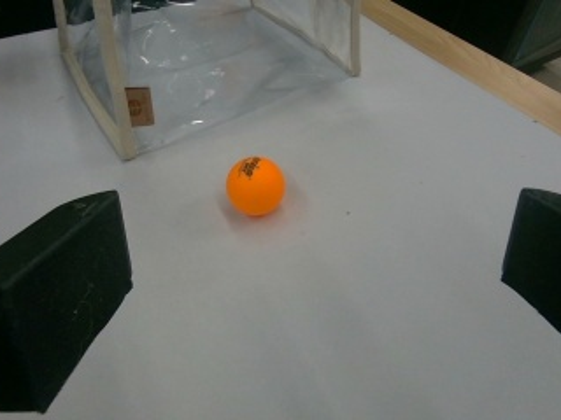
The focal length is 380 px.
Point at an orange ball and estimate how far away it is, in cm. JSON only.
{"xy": [255, 177], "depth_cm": 24.4}
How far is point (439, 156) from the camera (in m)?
0.312
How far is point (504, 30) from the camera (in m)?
1.435
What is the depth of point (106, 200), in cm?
7.9
